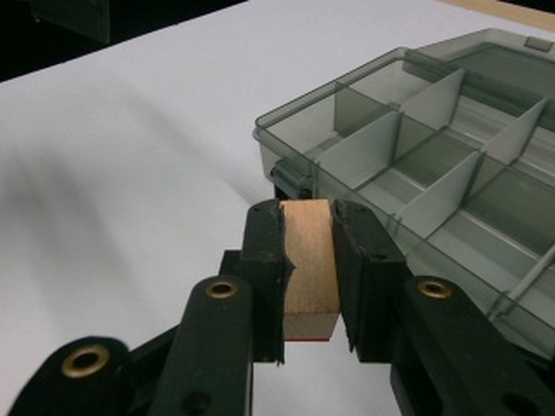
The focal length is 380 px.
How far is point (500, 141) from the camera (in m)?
0.19
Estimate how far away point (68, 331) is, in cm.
17.6
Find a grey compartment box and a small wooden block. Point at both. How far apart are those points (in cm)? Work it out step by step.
Grey compartment box: at (476, 134), depth ~ 24.9 cm
Small wooden block: at (313, 299), depth ~ 8.3 cm
Difference in the image plane ~ 14.2 cm
Depth difference = 24.9 - 8.3 = 16.6 cm
Total distance = sqrt(difference in the image plane**2 + depth difference**2) = sqrt(14.2**2 + 16.6**2) = 21.8 cm
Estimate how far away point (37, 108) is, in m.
0.32
